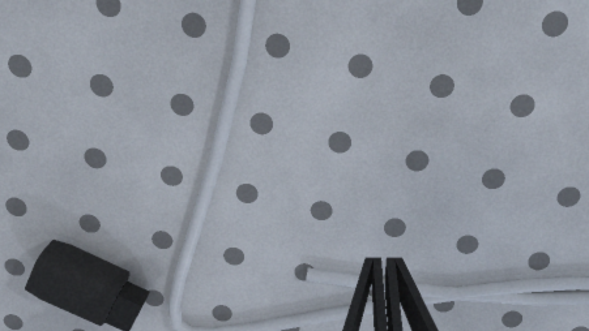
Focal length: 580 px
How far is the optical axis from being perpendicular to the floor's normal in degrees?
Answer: 65
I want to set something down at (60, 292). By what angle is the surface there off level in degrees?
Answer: 0
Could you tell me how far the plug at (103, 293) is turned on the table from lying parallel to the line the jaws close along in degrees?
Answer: 29
